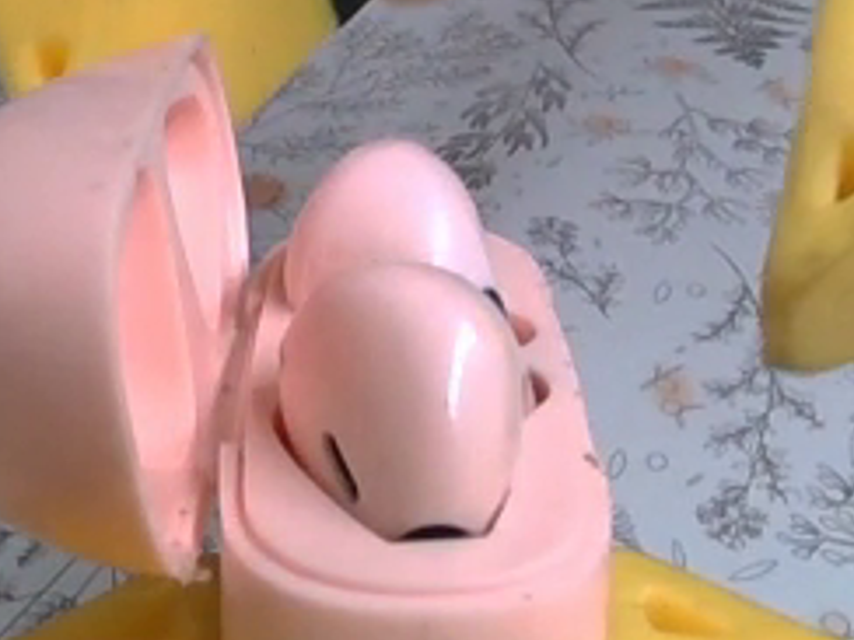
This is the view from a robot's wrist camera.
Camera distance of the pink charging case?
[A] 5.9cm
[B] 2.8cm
[A]
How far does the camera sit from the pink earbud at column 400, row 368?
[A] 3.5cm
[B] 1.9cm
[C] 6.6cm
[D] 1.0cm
[C]
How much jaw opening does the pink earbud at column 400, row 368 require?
1.2cm
